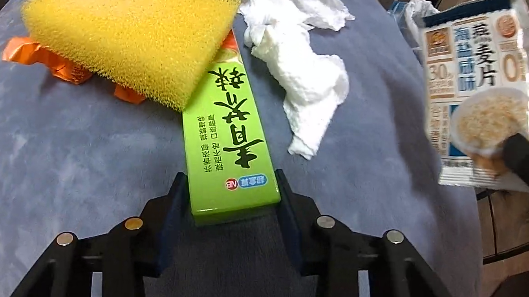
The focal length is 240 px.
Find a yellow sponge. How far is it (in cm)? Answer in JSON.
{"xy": [134, 28], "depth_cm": 11.0}
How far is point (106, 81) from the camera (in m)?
0.176
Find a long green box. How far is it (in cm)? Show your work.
Position in the image: (228, 134)
Endpoints: (184, 142), (261, 124)
Apparent span = sqrt((261 - 184)^2 + (142 - 124)^2) = 79 px
Physical span ≈ 3.8 cm
Depth = focal length * physical span / apparent span = 240 * 3.8 / 79 = 11.5 cm
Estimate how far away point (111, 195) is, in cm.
12.9
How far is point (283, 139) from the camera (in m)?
0.153
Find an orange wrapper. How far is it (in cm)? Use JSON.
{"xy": [32, 52], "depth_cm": 13.1}
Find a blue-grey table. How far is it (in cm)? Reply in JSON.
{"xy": [51, 154], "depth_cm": 14.1}
